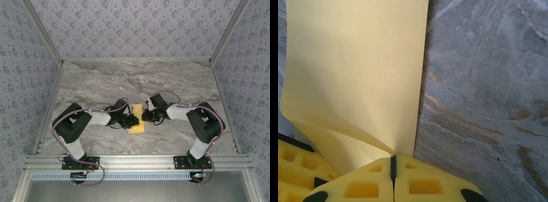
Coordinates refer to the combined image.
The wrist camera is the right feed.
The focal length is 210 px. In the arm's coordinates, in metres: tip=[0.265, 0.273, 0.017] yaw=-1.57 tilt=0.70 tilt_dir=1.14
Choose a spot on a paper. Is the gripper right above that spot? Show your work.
Paper: at (358, 45)
Spot straight below the gripper: (398, 163)
Offset right in the picture ≈ -0.019 m
Offset up in the picture ≈ 0.054 m
Picture right, in the arm's axes = (cos(yaw), sin(yaw)) = (cos(-1.57), sin(-1.57)) = (0.001, -1.000)
Picture up, in the arm's axes = (-sin(yaw), cos(yaw)) = (1.000, 0.001)
Move = offset right · picture right + offset up · picture up = -0.019 · (0.001, -1.000) + 0.054 · (1.000, 0.001) = (0.054, 0.019) m
Target = tip + move = (0.265, 0.273) + (0.054, 0.019) = (0.319, 0.292) m
Distance to move = √(0.054² + 0.019²) = 0.057 m
Lined up (within 0.02 m)? 0.057 ≥ 0.02, so no
